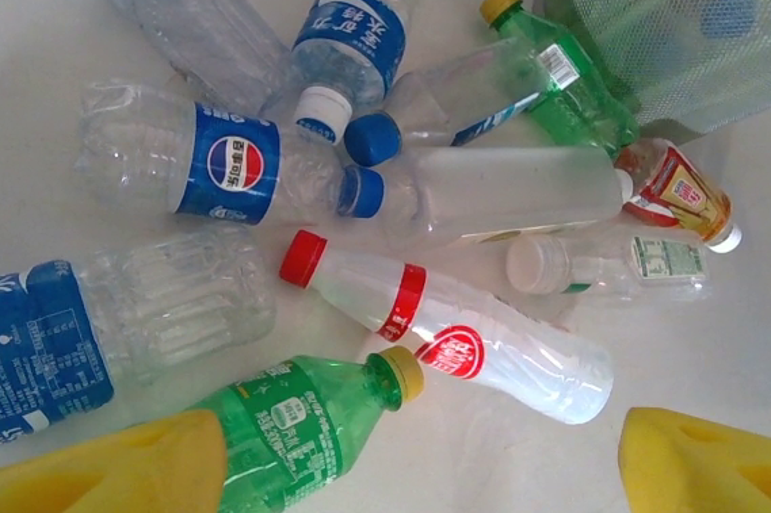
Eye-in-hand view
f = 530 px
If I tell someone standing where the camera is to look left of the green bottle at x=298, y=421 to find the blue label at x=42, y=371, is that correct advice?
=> yes
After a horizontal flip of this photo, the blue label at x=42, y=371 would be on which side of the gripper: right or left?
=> right
